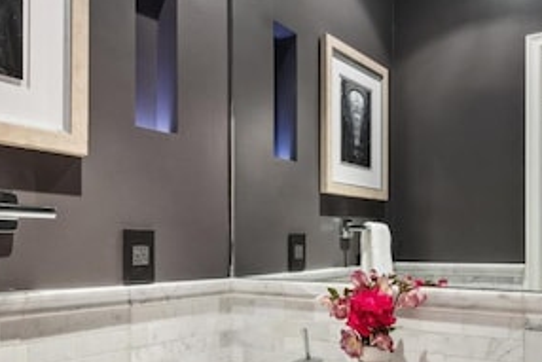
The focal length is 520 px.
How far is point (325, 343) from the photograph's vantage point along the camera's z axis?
1351 millimetres

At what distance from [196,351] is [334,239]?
521 mm

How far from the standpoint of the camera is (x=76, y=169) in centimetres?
128

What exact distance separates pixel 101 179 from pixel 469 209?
902mm

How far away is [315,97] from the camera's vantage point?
1.54 meters

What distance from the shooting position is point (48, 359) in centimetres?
116

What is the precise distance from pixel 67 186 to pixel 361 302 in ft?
2.41

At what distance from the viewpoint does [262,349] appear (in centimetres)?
151

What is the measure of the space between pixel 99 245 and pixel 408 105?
33.3 inches

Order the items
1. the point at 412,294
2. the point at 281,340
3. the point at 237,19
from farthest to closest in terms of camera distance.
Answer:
the point at 237,19 > the point at 281,340 > the point at 412,294

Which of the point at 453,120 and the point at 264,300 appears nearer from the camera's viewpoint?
the point at 453,120

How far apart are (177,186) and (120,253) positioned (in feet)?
0.87

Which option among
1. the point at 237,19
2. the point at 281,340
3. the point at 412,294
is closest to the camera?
the point at 412,294

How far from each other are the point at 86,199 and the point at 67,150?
0.42ft

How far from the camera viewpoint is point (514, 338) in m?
1.04

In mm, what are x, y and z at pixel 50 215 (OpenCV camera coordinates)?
(-452, 78, 1111)

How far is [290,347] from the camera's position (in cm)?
144

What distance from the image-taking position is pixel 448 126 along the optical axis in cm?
126

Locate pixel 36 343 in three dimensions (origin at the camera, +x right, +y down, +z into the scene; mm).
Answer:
(-509, 364, 1144)

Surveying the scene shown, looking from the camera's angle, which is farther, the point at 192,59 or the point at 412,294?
the point at 192,59

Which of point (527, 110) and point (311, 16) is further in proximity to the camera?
point (311, 16)

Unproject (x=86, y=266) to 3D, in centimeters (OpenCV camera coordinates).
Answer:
(-44, 21, 126)

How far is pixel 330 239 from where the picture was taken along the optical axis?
1435 mm
